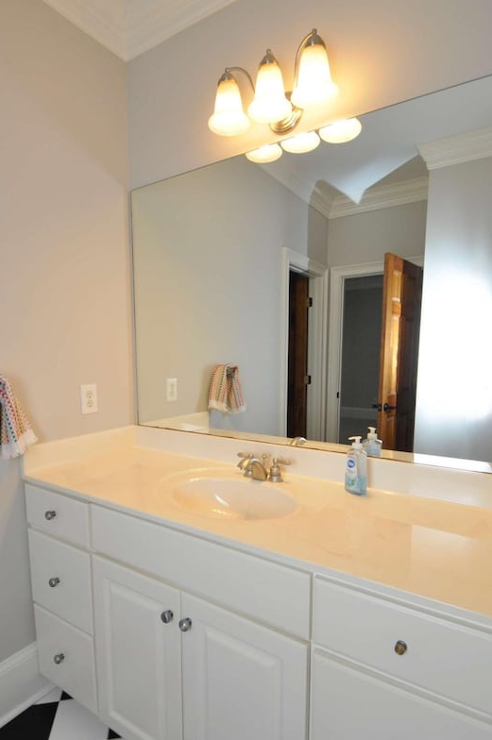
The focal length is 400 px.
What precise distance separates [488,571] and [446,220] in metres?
0.90

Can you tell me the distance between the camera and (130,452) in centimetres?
171

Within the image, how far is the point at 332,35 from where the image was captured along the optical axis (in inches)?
49.1

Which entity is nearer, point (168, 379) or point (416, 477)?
point (416, 477)

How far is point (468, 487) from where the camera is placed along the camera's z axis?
1.12 meters

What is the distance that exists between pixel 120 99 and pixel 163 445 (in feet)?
4.80

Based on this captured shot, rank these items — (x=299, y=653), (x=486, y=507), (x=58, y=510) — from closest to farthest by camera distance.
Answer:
(x=299, y=653)
(x=486, y=507)
(x=58, y=510)

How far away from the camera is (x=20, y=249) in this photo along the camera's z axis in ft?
4.49

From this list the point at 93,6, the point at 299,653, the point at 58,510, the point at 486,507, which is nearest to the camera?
the point at 299,653

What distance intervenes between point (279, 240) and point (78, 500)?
1.11 m

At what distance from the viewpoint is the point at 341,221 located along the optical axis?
4.28 feet

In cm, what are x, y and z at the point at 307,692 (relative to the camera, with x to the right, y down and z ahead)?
(13, 69, 84)

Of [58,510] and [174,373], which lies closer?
[58,510]

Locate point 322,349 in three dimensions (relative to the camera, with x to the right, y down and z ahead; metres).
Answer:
(0.26, -0.07, 1.38)

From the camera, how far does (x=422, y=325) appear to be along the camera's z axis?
46.6 inches

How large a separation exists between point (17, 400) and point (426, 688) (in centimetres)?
136

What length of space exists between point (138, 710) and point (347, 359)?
4.04 feet

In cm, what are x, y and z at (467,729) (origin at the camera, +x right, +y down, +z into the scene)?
(38, 62, 68)

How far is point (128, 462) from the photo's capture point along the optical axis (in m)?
1.58

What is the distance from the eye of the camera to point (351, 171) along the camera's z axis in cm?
128

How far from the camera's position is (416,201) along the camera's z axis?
118cm

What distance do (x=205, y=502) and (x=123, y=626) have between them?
428mm
